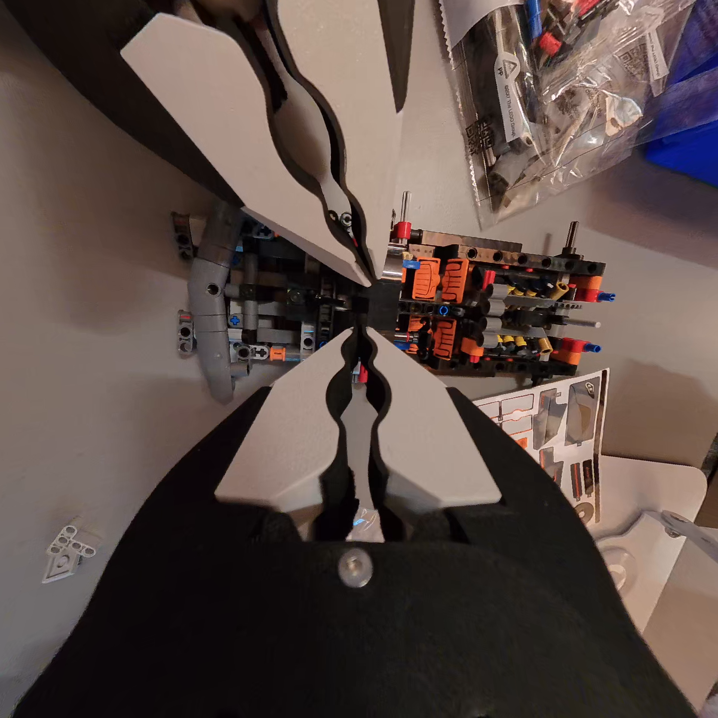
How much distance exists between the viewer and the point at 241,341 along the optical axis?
168 millimetres

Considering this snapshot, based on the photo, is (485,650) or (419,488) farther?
(419,488)

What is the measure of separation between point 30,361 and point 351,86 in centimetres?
21.2

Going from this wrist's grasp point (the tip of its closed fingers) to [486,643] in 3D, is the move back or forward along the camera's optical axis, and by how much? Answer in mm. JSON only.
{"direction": "back", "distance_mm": 111}

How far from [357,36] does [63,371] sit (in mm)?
211

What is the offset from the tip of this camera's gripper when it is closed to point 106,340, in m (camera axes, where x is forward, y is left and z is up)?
(0.019, 0.144, -0.004)

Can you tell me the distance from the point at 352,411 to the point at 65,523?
19.1cm

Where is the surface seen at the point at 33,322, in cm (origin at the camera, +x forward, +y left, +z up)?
(16.3, 17.6, 2.0)

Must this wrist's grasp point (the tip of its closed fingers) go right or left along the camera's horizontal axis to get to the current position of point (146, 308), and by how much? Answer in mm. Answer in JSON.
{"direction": "left", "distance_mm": 121}

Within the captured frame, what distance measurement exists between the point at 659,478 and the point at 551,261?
0.773ft

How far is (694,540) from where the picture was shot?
230 millimetres

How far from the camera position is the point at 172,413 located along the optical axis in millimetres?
186

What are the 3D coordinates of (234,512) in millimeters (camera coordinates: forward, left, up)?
(61, 25, -31)

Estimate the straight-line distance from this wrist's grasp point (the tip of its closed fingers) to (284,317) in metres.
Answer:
0.053

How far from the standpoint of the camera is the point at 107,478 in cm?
18.7

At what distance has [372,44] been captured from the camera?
0.080m

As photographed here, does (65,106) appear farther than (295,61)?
Yes

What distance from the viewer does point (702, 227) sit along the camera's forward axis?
0.222 metres

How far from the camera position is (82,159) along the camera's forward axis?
152 mm

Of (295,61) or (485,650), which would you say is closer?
(485,650)

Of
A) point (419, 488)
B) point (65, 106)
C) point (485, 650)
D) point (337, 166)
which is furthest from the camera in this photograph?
point (65, 106)

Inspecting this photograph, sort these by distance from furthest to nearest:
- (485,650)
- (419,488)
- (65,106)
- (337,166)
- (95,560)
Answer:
(95,560)
(65,106)
(337,166)
(419,488)
(485,650)

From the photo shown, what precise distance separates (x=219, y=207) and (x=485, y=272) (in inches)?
5.19

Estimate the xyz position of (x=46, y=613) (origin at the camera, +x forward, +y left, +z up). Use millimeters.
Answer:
(198, 205, -167)

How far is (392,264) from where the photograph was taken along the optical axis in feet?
0.497

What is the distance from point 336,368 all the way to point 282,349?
7.2 centimetres

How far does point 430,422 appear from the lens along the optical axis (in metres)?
0.082
